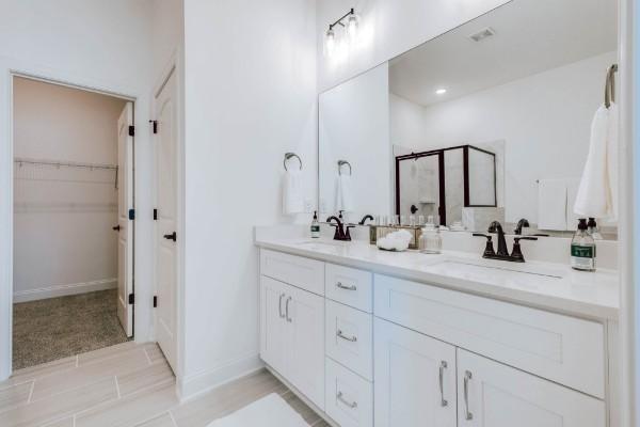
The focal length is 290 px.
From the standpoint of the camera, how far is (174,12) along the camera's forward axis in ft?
6.13

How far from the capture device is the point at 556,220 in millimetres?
1212

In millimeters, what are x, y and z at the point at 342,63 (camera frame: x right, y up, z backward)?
(172, 1125, -2150)

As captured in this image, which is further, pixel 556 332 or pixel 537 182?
pixel 537 182

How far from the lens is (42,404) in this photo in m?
1.60

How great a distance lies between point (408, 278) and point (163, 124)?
205 cm

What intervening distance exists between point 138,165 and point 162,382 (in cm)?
164

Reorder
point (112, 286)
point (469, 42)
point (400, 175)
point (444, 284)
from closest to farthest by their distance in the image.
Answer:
1. point (444, 284)
2. point (469, 42)
3. point (400, 175)
4. point (112, 286)

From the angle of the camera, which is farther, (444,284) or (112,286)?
(112,286)

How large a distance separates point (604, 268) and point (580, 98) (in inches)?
26.3

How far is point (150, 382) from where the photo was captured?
1.81 meters

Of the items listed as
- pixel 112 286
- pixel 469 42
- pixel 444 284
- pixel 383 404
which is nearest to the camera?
pixel 444 284

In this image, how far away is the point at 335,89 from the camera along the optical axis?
87.0 inches

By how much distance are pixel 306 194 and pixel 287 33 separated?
122 cm

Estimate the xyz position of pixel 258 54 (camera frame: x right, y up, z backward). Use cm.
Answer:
(-43, 110, -199)

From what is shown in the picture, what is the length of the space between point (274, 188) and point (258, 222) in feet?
0.90

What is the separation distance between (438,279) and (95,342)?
2731 mm

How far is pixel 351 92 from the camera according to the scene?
2.10m

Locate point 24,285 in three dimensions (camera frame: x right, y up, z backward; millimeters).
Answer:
(-3325, -809, -3217)

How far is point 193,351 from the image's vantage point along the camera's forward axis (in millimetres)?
1682

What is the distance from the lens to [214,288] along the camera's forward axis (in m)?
1.77

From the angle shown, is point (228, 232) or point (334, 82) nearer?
point (228, 232)

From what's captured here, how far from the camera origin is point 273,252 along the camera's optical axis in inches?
70.2
